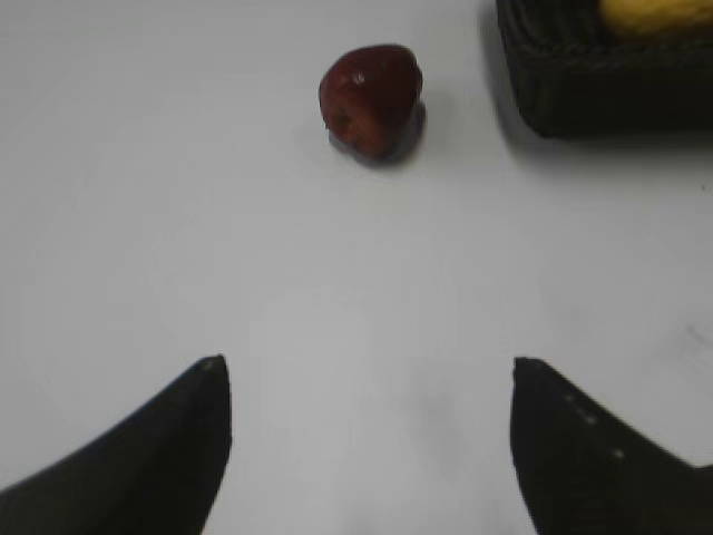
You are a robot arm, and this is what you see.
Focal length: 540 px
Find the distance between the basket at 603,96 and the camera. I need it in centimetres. 36.6
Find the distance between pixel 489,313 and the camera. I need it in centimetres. 36.0
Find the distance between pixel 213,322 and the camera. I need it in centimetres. 36.8
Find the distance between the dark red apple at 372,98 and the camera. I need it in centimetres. 37.4
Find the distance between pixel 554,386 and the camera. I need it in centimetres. 10.2
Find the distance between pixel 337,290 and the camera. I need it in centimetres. 37.4
